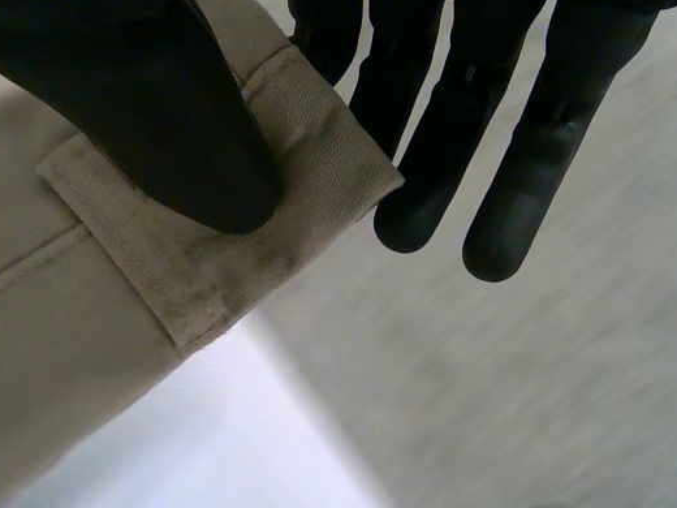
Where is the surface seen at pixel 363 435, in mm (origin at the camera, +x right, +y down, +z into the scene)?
(33, 233, 652)

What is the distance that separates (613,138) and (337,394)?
1.426ft

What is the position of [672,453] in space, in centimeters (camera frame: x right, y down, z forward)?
(37.5, 22.5, 56.8)

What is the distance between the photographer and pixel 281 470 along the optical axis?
51.1 centimetres

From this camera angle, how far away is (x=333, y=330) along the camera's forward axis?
2.112 feet

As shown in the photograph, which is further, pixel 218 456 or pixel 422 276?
pixel 422 276

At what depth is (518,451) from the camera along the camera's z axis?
60.8 centimetres

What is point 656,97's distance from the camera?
0.532m

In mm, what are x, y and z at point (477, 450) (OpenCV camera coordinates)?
(169, 239, 619)

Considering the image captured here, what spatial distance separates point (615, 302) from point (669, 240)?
8.6 cm

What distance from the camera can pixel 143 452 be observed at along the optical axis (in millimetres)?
380

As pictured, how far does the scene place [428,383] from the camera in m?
0.624

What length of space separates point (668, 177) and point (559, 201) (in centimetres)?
11.0

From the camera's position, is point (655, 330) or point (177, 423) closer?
point (177, 423)

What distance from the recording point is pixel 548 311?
0.581 m

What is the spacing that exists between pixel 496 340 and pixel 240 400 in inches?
11.80

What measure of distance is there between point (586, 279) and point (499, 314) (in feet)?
0.334

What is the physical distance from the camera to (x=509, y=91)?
0.563 m

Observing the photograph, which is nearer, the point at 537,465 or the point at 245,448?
the point at 245,448

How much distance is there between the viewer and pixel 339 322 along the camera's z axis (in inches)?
25.25

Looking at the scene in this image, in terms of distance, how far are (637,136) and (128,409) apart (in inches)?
21.92
